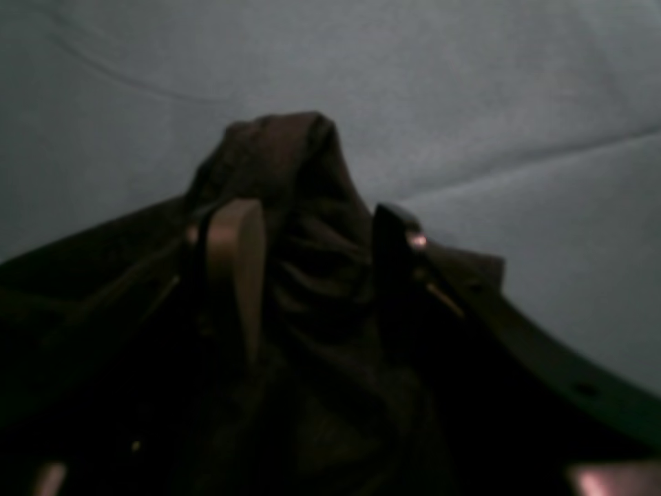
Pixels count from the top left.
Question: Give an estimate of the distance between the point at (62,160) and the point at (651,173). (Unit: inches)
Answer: 12.6in

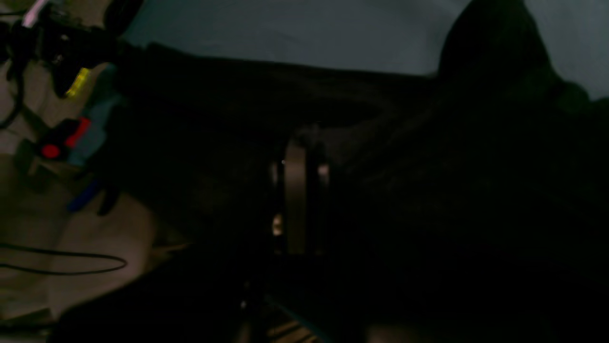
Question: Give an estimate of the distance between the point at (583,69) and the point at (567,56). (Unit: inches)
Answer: 0.5in

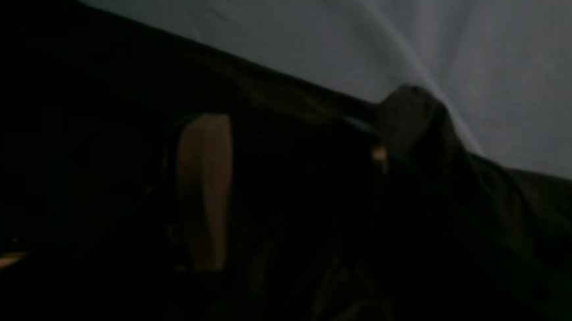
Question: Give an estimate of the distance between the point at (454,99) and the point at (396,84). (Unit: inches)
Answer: 1.6in

